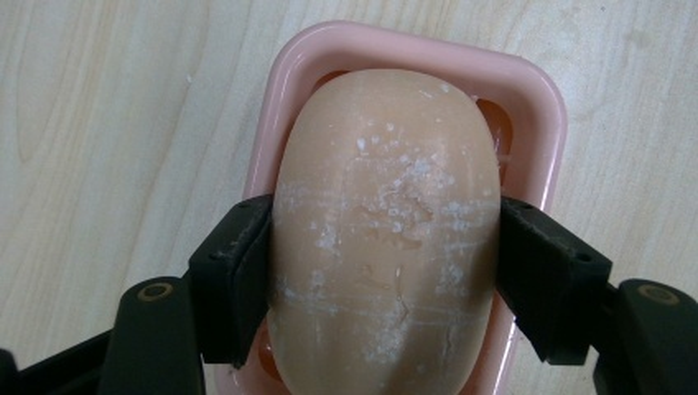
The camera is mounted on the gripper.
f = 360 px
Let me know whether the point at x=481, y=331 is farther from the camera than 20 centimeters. Nope
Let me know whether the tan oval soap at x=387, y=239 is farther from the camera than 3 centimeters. Yep
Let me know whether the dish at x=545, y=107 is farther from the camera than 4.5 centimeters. Yep
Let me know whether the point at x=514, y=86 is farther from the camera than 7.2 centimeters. Yep
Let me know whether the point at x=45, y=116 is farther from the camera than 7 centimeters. Yep
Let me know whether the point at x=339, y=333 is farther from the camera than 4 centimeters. Yep
